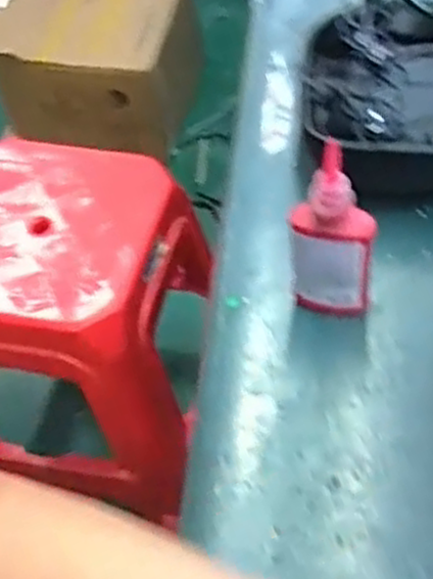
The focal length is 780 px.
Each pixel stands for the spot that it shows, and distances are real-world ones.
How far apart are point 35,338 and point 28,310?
0.042m

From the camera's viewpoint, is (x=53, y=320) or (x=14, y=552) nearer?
(x=14, y=552)

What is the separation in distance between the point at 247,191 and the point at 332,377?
0.208 meters

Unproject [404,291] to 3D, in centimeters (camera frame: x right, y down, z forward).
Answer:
(14.2, 0.1, 57.7)

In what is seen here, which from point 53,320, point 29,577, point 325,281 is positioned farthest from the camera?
point 53,320

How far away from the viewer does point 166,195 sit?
1.011 m

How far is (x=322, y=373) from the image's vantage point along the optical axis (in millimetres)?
549

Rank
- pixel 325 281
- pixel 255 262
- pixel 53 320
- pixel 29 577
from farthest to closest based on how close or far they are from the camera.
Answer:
pixel 53 320
pixel 255 262
pixel 325 281
pixel 29 577

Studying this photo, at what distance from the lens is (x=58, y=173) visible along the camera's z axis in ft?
3.539

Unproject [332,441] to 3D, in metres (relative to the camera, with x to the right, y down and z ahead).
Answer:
(0.078, 0.101, 0.516)

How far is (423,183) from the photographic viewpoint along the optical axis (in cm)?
61.1

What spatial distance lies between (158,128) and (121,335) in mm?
837

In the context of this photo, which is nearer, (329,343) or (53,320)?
(329,343)

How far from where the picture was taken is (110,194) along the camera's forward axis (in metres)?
1.037

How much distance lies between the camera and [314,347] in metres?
0.564

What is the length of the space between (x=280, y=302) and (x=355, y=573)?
20.9 cm

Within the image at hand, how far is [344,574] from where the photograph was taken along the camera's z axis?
45.7cm

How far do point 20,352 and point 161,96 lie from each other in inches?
32.45

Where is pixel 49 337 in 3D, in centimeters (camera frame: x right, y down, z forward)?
(-19.0, 5.5, 94.0)

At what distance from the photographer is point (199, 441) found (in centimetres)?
52.6

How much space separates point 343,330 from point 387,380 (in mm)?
51

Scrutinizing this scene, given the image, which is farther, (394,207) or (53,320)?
(53,320)

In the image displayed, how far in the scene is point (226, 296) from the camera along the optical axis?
594mm
